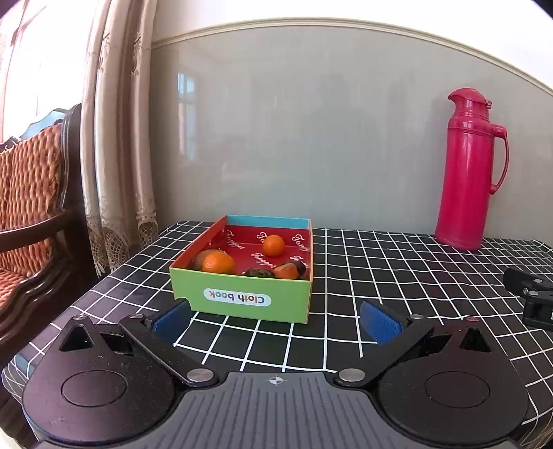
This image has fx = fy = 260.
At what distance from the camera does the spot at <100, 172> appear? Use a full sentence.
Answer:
The spot at <100, 172> is at a depth of 0.53 meters.
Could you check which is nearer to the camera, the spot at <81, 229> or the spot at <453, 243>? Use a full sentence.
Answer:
In the comparison between the spot at <81, 229> and the spot at <453, 243>, the closer to the camera is the spot at <453, 243>.
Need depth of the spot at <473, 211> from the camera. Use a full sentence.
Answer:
The spot at <473, 211> has a depth from the camera of 0.47 meters.
